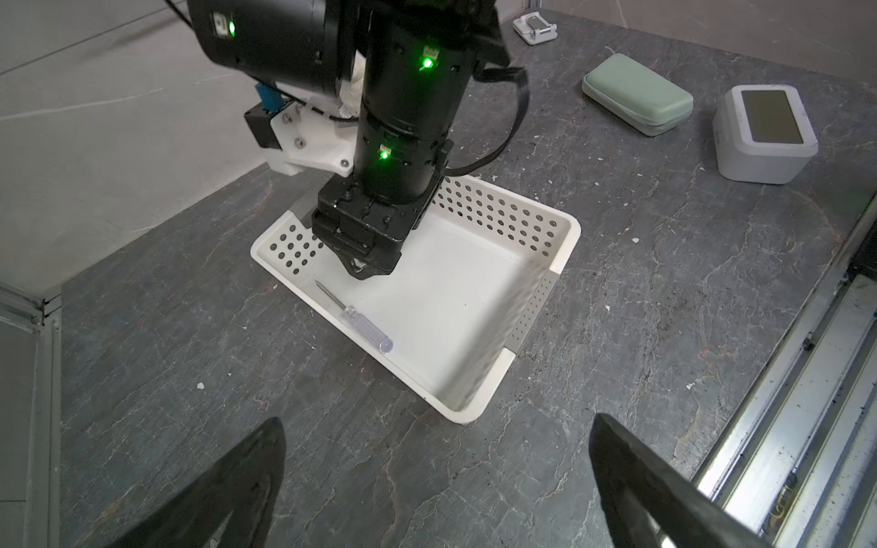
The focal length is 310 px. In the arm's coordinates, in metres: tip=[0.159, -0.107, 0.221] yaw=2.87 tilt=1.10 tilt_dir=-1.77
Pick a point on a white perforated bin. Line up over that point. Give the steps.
White perforated bin: at (461, 297)
Spot straight below the gripper: (474, 481)
Error right in the picture ≈ -0.003 m
Error up in the picture ≈ 0.170 m
Picture right, in the arm's axes = (cos(yaw), sin(yaw)) = (cos(2.87), sin(2.87)) = (-0.963, 0.268)
Picture up, in the arm's axes = (-sin(yaw), cos(yaw)) = (-0.268, -0.963)
Move = error right · picture right + error up · picture up = -0.003 · (-0.963, 0.268) + 0.170 · (-0.268, -0.963) = (-0.043, -0.165) m
Goal = tip + move = (0.159, -0.107) + (-0.043, -0.165) = (0.116, -0.272) m
Length of the move = √((-0.043)² + (-0.165)²) = 0.171 m
Already lined up (within 0.02 m)? 0.171 ≥ 0.02, so no
